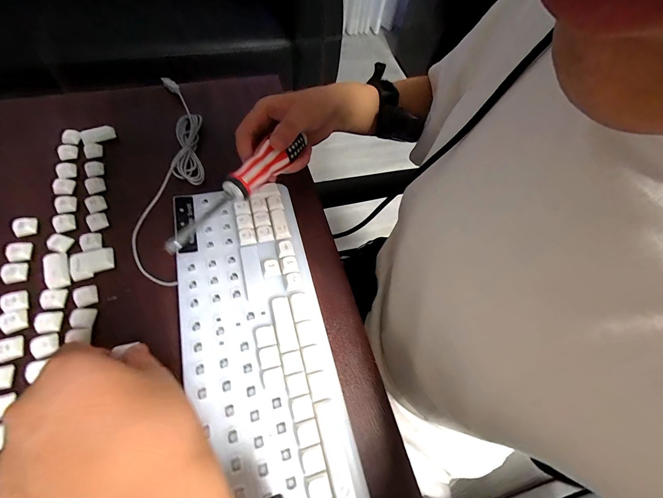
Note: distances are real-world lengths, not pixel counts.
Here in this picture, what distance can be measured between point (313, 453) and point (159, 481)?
0.142 meters

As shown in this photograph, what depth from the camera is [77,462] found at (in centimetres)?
12.2

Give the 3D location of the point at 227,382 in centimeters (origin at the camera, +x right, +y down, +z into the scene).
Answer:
(-8.9, 11.4, 24.8)

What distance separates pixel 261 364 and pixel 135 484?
0.138 m

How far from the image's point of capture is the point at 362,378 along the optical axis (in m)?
0.281

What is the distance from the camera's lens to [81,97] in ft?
1.330

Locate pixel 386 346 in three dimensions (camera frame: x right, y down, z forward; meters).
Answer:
(0.065, 0.115, 0.344)

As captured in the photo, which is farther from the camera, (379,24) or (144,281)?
(379,24)

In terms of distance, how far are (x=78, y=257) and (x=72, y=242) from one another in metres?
0.026

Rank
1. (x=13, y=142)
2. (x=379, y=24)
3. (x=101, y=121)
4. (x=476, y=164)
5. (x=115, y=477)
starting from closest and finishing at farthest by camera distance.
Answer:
(x=115, y=477) → (x=476, y=164) → (x=13, y=142) → (x=101, y=121) → (x=379, y=24)

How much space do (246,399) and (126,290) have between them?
0.164m

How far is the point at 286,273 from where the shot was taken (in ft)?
0.978

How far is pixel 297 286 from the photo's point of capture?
11.50 inches

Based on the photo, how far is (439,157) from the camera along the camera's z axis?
24.6cm

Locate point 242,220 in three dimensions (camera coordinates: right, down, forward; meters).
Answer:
(-0.096, -0.030, 0.313)

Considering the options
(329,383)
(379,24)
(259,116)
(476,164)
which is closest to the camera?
(476,164)

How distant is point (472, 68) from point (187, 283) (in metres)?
0.331

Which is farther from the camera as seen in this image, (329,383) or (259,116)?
(259,116)

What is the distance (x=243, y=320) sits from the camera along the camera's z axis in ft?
0.897

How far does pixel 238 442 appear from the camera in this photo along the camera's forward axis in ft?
0.759

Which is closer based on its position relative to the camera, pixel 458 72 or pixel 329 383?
pixel 329 383

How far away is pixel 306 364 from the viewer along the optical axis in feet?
0.865

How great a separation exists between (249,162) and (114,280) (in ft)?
0.603
